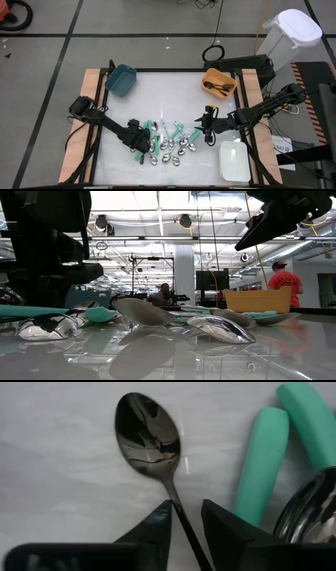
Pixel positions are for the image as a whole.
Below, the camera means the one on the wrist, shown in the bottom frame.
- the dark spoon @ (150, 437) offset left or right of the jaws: left 22 millimetres
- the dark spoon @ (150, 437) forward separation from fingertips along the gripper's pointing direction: 8 millimetres
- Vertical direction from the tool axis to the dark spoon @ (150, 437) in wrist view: up
